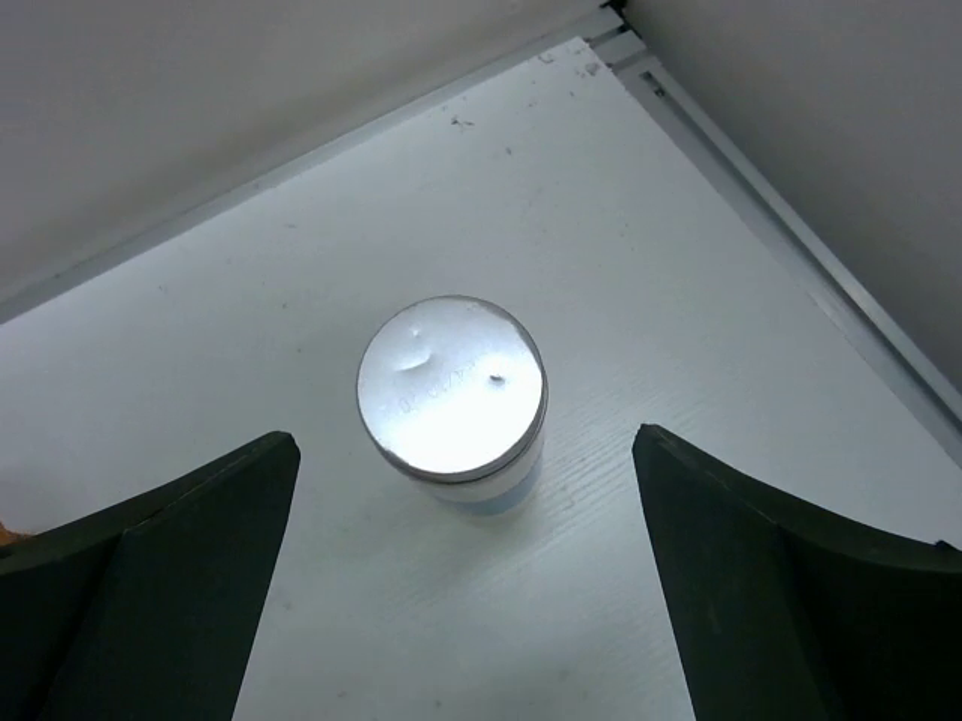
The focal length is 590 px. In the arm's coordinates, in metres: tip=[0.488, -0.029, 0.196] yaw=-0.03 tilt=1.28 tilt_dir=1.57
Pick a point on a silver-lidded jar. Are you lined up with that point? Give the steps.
Silver-lidded jar: pixel (453, 382)
Going straight down, the gripper lands at: (475, 464)
Offset right in the picture ≈ -0.006 m
Offset up in the picture ≈ 0.024 m
Picture right, in the arm's axes = (cos(yaw), sin(yaw)) = (cos(-0.03), sin(-0.03)) = (1.000, -0.030)
Picture up, in the arm's axes = (-sin(yaw), cos(yaw)) = (0.030, 1.000)
Move = offset right × picture right + offset up × picture up = -0.006 × (1.000, -0.030) + 0.024 × (0.030, 1.000) = (-0.005, 0.024) m
Goal = tip + move = (0.488, -0.029) + (-0.005, 0.024) = (0.483, -0.005) m
Length of the move = √((-0.005)² + 0.024²) = 0.025 m
Lined up (within 0.02 m)? 0.025 ≥ 0.02, so no
